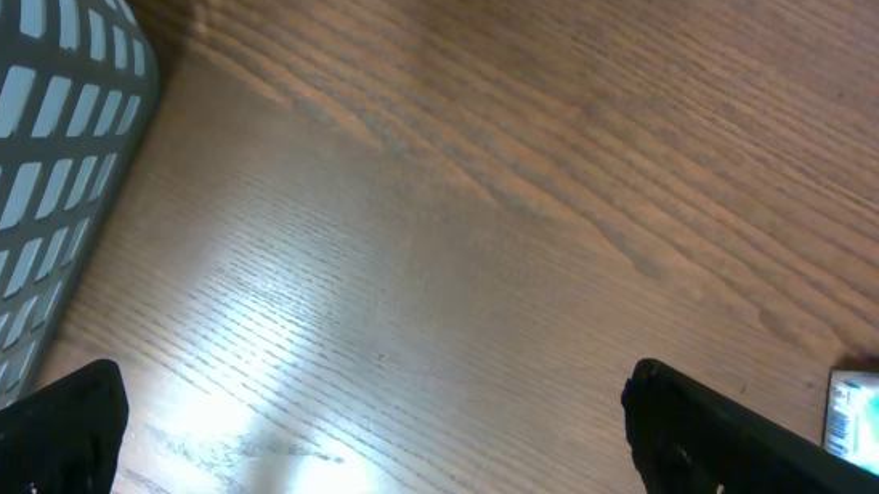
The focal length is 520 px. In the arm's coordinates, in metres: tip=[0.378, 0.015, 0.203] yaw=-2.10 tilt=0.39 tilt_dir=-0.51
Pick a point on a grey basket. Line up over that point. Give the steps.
Grey basket: pixel (7, 76)
Going straight down, the gripper lands at: (371, 238)
Gap right in the picture ≈ -0.109 m
Gap up in the picture ≈ 0.067 m
Picture right, in the arm's axes = (cos(yaw), sin(yaw)) = (cos(-2.10), sin(-2.10)) = (-0.505, -0.863)
Picture up, in the arm's axes = (-sin(yaw), cos(yaw)) = (0.863, -0.505)
Move = gap right × picture right + gap up × picture up = -0.109 × (-0.505, -0.863) + 0.067 × (0.863, -0.505) = (0.113, 0.060) m
New position = tip + move = (0.378, 0.015) + (0.113, 0.060) = (0.491, 0.075) m
Length of the move = √(0.113² + 0.060²) = 0.128 m
Lined up before moving (within 0.02 m)? 0.128 ≥ 0.02, so no
